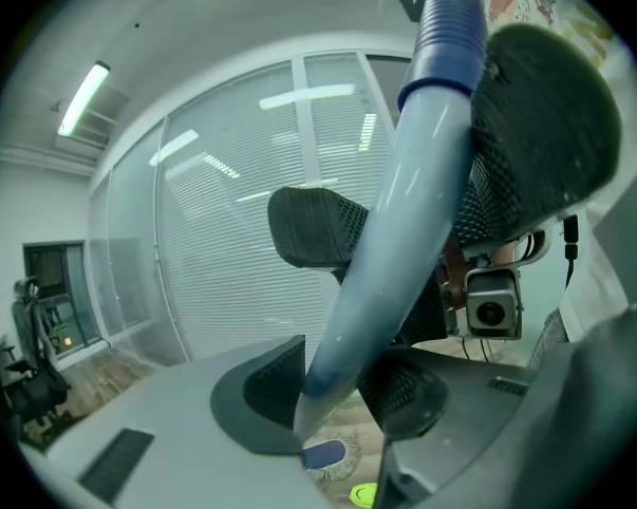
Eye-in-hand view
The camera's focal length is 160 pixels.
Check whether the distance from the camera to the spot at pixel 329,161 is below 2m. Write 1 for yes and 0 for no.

1

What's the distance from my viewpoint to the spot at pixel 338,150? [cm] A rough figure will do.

roughly 77cm

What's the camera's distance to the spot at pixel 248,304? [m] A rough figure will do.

roughly 0.88m

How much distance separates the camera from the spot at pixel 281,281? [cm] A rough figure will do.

roughly 85cm

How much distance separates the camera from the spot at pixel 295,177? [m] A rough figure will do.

roughly 0.80m

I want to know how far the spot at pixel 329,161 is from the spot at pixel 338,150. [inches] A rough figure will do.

roughly 3in

